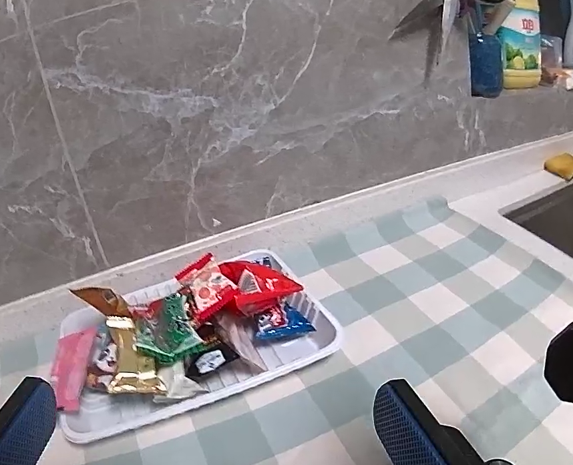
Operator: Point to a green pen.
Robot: not in frame
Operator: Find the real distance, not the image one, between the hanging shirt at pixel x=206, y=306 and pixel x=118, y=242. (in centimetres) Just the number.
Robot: no hanging shirt visible
Operator: Give a pixel on the worktop, and its distance along the optical axis in centimetres.
Robot: x=359, y=196, 58.8 centimetres
